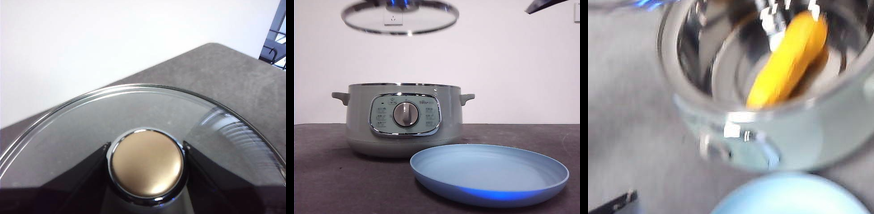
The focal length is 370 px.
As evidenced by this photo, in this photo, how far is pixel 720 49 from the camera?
46.7 cm

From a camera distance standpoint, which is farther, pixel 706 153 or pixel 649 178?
pixel 649 178

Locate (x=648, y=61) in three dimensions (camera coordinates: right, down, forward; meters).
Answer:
(-0.124, -0.069, 0.588)

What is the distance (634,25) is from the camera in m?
0.644

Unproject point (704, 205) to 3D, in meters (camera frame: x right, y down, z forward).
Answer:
(-0.030, 0.114, 0.429)

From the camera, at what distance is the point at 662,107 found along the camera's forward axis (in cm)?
52.9

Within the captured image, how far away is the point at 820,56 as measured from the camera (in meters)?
0.433

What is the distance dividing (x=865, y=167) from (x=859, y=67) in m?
0.135

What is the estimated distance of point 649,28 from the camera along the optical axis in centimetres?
62.8

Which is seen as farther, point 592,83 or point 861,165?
point 592,83

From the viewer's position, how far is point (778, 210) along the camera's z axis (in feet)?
1.272

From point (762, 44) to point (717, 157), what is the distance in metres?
0.179

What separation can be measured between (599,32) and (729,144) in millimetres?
420

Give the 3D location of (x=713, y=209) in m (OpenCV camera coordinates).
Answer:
(-0.020, 0.117, 0.422)

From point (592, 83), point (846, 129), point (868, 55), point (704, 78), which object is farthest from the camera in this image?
point (592, 83)

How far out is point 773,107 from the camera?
0.304 meters

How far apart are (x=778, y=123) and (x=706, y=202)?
168 millimetres

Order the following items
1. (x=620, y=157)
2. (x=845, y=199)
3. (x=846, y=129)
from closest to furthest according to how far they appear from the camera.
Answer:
(x=846, y=129), (x=845, y=199), (x=620, y=157)

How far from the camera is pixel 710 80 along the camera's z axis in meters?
0.453

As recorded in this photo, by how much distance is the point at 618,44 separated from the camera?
0.634m

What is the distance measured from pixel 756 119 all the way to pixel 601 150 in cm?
29.7

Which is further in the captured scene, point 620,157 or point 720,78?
point 620,157

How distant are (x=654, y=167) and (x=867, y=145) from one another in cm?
26.4
